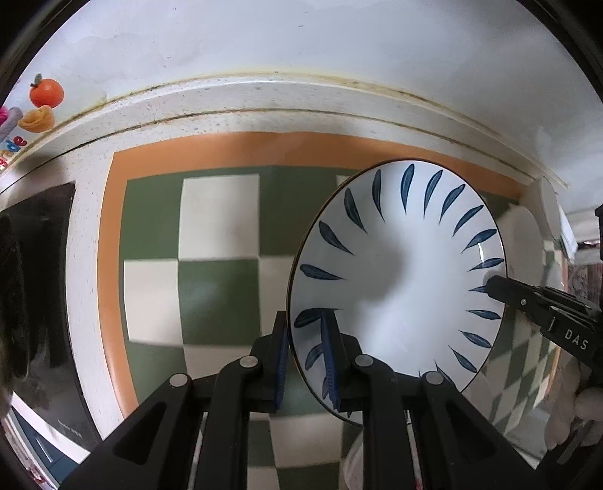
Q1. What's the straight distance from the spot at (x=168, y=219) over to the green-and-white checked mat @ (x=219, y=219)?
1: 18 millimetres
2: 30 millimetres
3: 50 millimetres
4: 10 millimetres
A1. 3

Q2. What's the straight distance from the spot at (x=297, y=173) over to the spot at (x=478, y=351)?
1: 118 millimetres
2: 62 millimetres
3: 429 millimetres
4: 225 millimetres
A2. 4

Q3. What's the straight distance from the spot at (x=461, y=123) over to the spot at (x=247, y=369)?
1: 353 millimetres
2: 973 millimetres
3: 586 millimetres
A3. 1

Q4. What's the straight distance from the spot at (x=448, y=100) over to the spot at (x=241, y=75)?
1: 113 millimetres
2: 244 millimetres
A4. 2

